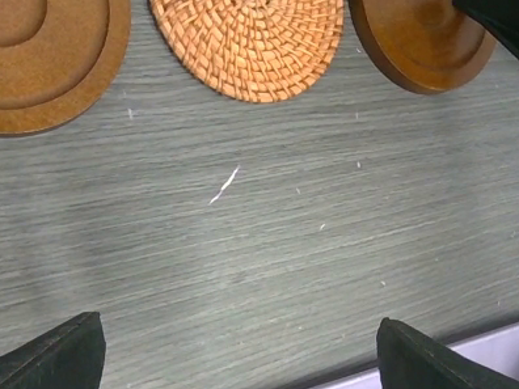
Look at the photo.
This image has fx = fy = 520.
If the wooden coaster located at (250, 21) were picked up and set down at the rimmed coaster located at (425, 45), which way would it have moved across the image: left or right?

Right

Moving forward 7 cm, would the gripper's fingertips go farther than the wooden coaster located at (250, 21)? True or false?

False

